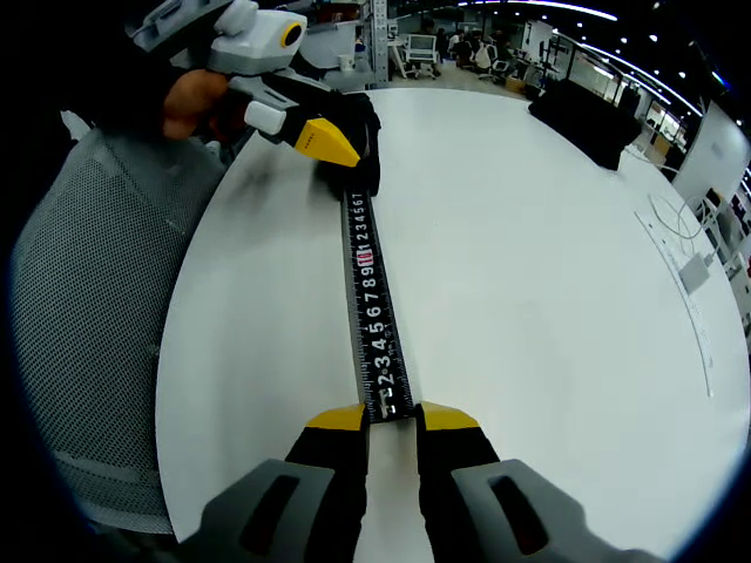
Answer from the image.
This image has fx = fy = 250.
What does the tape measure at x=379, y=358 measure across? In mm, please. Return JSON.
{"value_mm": 25}
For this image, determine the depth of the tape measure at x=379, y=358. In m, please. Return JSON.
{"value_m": 0.128}
